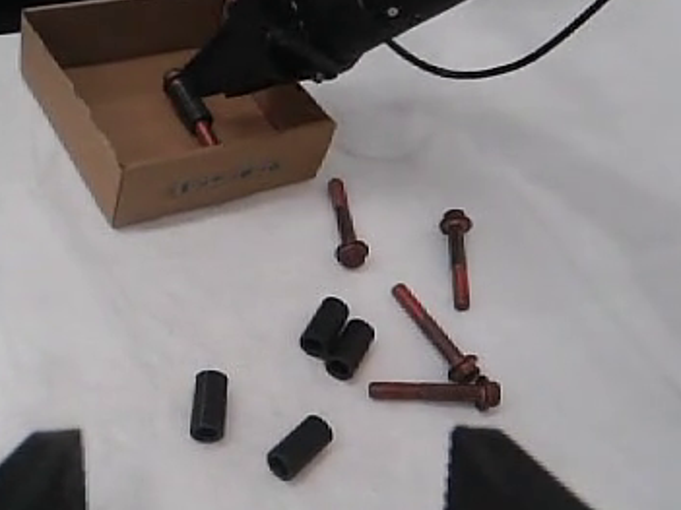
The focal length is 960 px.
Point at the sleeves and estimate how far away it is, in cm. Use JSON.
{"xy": [210, 408], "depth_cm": 49.7}
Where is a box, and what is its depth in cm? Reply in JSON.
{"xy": [198, 177], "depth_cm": 58.4}
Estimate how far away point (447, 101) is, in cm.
74.4
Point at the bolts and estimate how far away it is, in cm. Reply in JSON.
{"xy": [462, 256], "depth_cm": 62.3}
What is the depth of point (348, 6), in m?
0.506
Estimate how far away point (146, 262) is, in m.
0.571
